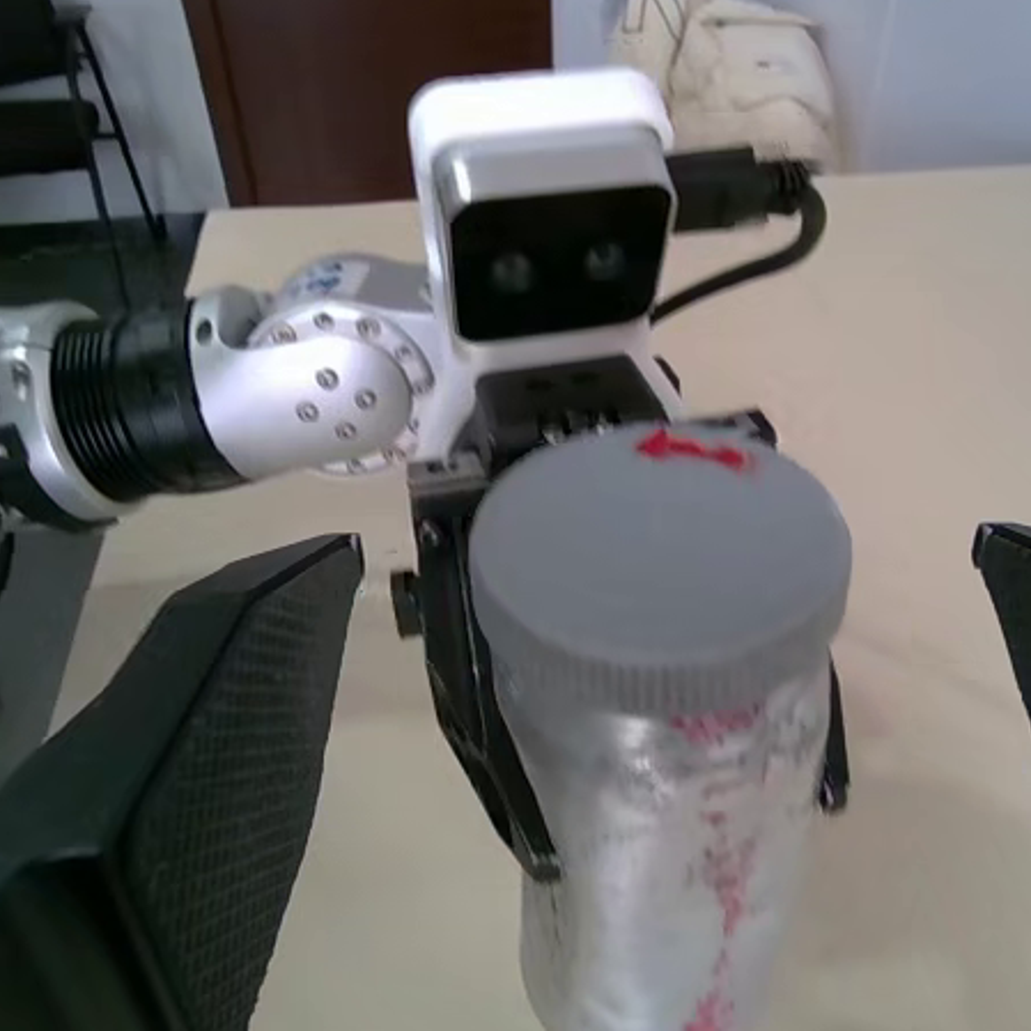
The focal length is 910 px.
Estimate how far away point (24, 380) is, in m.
0.241
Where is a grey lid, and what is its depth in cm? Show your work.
Pixel: (660, 570)
Edges: (471, 569), (850, 569)
Span in pixels = 850 - 471 = 379 px
True span ≈ 4.4 cm
Distance from the camera = focal length * true span / span in pixels = 910 * 4.4 / 379 = 10.6 cm
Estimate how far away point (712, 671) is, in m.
0.094
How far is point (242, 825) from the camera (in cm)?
7.1
